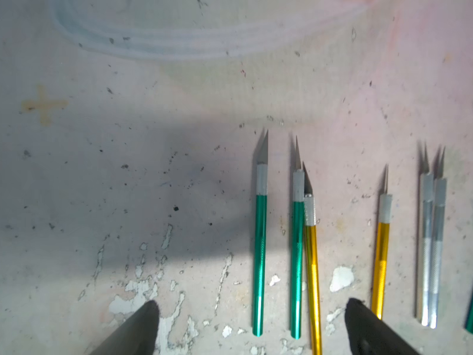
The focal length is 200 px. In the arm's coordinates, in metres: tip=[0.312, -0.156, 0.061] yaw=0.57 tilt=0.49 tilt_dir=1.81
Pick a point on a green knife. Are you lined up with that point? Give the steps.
Green knife: at (260, 246)
Where the gripper would land: (240, 264)
Gap right in the image ≈ 0.013 m
Gap up in the image ≈ 0.012 m
Image right, in the arm's axes = (cos(yaw), sin(yaw)) = (cos(0.57), sin(0.57)) = (0.842, 0.540)
Image up, in the arm's axes = (-sin(yaw), cos(yaw)) = (-0.540, 0.842)
Move = gap right × image right + gap up × image up = 0.013 × (0.842, 0.540) + 0.012 × (-0.540, 0.842) = (0.004, 0.017) m
Goal = tip + move = (0.312, -0.156) + (0.004, 0.017) = (0.316, -0.139) m
Length of the move = √(0.004² + 0.017²) = 0.017 m
Lined up (within 0.02 m)? 0.017 < 0.02, so yes
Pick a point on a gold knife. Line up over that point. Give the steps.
Gold knife: at (380, 254)
Where the gripper would land: (240, 264)
Gap right in the image ≈ 0.108 m
Gap up in the image ≈ 0.001 m
Image right, in the arm's axes = (cos(yaw), sin(yaw)) = (cos(0.57), sin(0.57)) = (0.842, 0.540)
Image up, in the arm's axes = (-sin(yaw), cos(yaw)) = (-0.540, 0.842)
Move = gap right × image right + gap up × image up = 0.108 × (0.842, 0.540) + 0.001 × (-0.540, 0.842) = (0.090, 0.059) m
Goal = tip + move = (0.312, -0.156) + (0.090, 0.059) = (0.402, -0.097) m
Length of the move = √(0.090² + 0.059²) = 0.108 m
Lined up already (within 0.02 m)? 0.108 ≥ 0.02, so no
